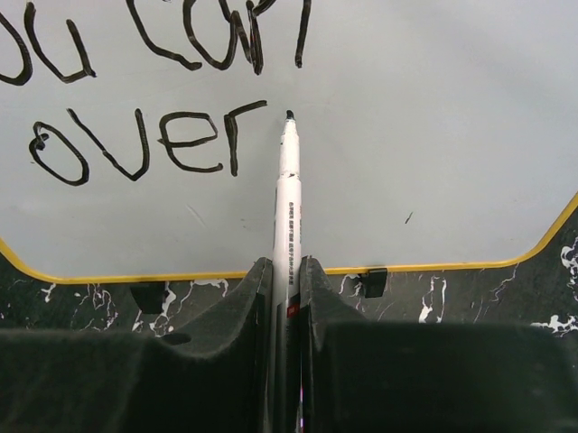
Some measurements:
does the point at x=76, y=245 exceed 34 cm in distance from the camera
no
